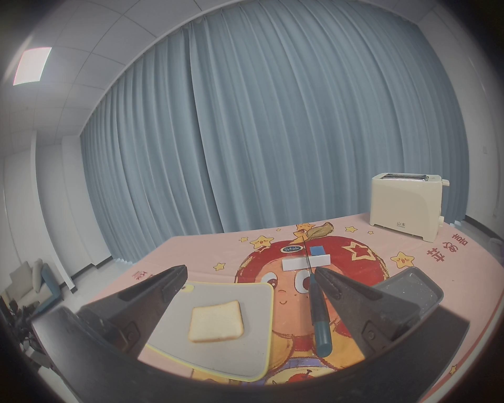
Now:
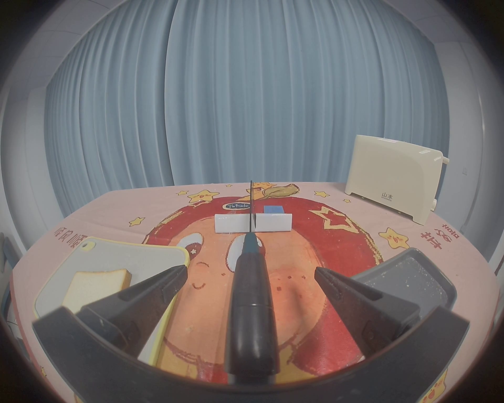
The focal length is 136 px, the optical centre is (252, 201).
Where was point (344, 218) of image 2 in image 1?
[366, 249]
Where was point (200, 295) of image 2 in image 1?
[286, 307]
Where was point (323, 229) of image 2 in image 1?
[351, 260]
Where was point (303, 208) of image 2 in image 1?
[337, 245]
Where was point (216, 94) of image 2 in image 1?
[247, 143]
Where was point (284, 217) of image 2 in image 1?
[325, 257]
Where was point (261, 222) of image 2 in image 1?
[312, 261]
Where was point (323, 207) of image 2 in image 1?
[351, 242]
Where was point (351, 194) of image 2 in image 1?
[374, 225]
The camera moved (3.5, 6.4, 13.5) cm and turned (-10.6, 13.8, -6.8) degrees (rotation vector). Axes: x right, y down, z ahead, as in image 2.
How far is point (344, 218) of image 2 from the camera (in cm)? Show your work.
In image 1: (366, 249)
Lens distortion: too large to triangulate
Depth ≈ 22.1 cm
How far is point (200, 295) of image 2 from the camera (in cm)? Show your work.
In image 1: (286, 307)
Lens distortion: too large to triangulate
Depth ≈ 10.9 cm
